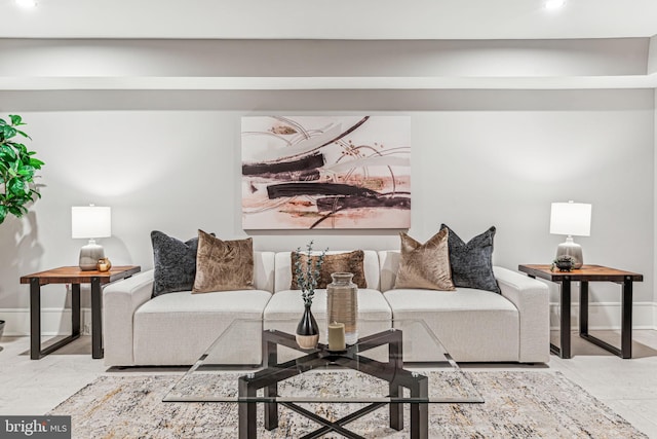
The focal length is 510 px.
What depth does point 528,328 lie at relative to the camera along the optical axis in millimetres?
3393

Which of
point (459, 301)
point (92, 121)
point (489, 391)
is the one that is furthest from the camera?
point (92, 121)

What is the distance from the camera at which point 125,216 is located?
443cm

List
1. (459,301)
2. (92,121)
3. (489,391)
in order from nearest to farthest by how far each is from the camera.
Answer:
(489,391)
(459,301)
(92,121)

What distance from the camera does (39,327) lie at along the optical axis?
142 inches

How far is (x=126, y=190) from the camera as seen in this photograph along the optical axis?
14.5ft

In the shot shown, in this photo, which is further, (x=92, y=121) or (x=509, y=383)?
(x=92, y=121)

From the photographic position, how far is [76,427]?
8.04 feet

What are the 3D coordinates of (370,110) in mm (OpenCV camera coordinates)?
(357, -934, 4410)

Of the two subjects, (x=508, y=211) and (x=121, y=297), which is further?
(x=508, y=211)

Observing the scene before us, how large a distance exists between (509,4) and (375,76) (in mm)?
1083

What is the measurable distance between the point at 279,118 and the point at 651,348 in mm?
3412

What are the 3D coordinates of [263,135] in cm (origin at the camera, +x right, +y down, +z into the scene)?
(-56, -72, 438)

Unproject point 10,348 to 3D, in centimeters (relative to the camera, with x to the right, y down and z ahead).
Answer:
(-244, 99, 395)

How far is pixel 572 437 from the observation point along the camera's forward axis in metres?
2.32

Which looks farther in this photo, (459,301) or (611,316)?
(611,316)

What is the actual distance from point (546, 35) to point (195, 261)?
3.14 m

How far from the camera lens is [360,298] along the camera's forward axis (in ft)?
11.8

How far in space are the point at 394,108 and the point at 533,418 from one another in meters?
2.74

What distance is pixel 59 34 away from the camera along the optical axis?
379 cm

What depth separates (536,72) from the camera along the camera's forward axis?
3975 mm

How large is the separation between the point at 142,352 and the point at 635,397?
2.96m

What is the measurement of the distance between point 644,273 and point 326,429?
11.9 feet
